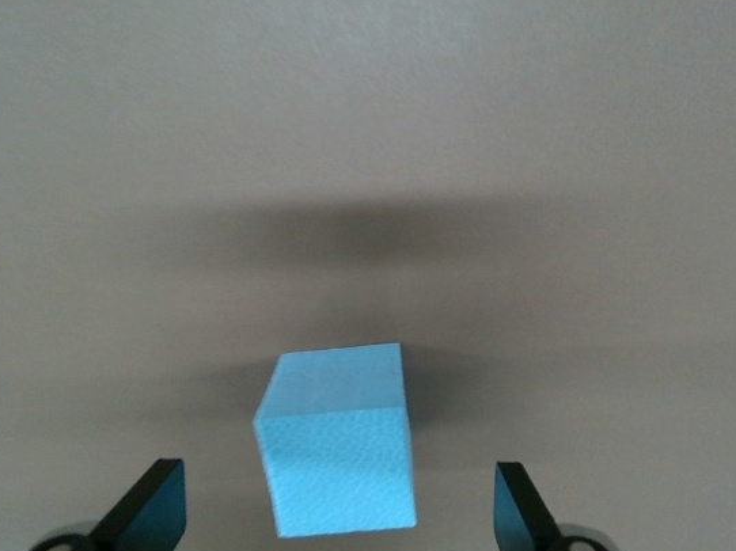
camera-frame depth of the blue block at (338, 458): 0.200m.
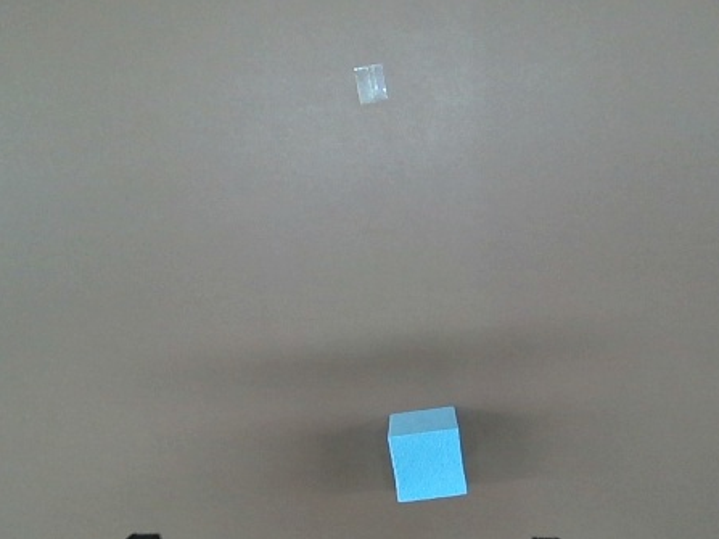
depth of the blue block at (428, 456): 0.508m.
